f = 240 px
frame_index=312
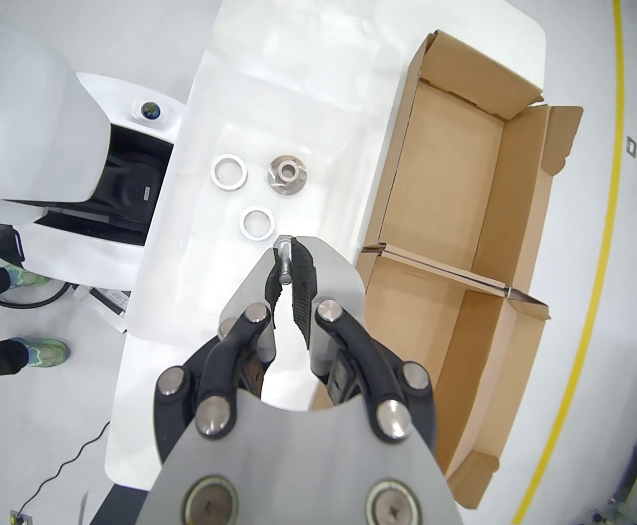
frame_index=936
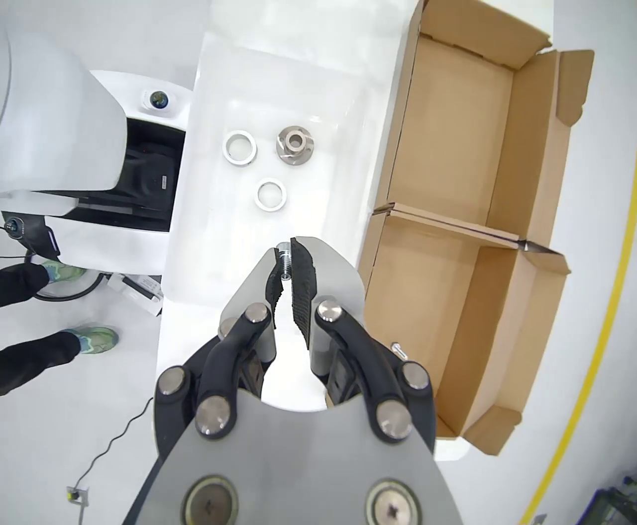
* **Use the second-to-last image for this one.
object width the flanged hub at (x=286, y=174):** 6 centimeters
